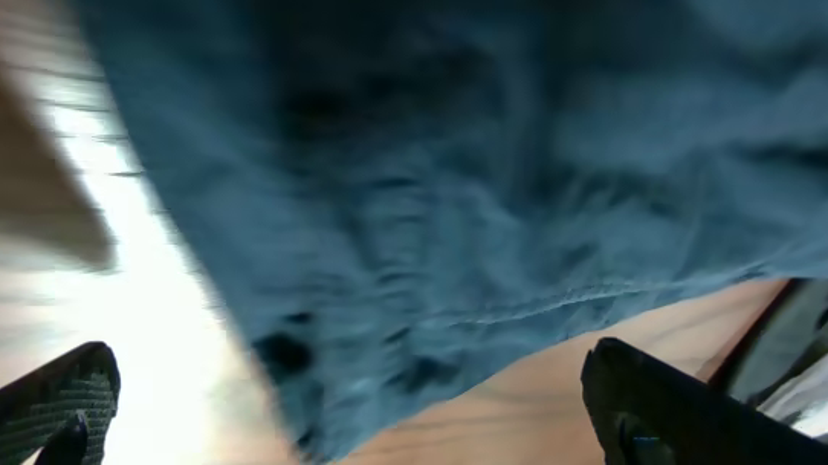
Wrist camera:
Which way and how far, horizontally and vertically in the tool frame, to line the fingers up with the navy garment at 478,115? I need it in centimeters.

3.0 right, 3.7 up

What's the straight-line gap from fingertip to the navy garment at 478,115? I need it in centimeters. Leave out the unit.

6.3

